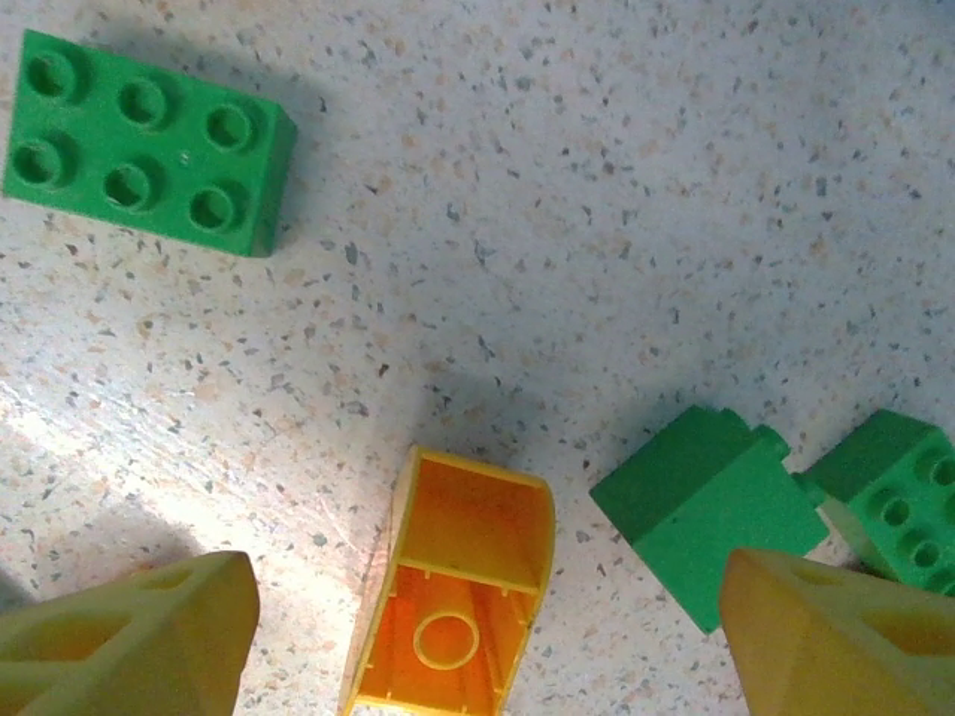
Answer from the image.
- How far ahead along the tool axis is the green lego located at (127, 142) from the TCP? Use a full sentence.
- Moving straight along its axis, the tool tip reaches the level of the green lego located at (127, 142) after 53 millimeters.
- sideways + vertical offset from gripper axis to the green lego located at (127, 142)
Use a full sentence.
- Lining the jaws up with the green lego located at (127, 142) requires a translation of 71 millimeters to the left and 61 millimeters up.
- Moving forward 10 millimeters along where it's aimed, does the hand stay short of the yellow lego located at (455, 589)? True or false?
- true
- How far to the side of the end effector does the yellow lego located at (455, 589) lie? Use a full sentence.
- Measured left/right from the fingertips, the yellow lego located at (455, 589) sits 7 millimeters to the left.
- vertical offset, wrist-cam image, gripper line to the yellow lego located at (455, 589)
Use a full sentence.
- On the wrist cam picture, the yellow lego located at (455, 589) is away from where the fingers aim, vertically, by 29 millimeters down.
